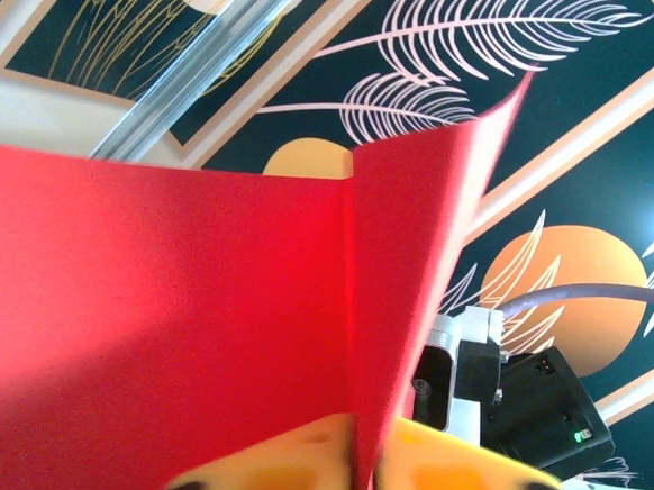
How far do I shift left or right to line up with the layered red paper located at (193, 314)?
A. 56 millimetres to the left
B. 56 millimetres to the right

A

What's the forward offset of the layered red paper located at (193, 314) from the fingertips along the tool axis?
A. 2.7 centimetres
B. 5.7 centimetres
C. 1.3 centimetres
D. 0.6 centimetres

B

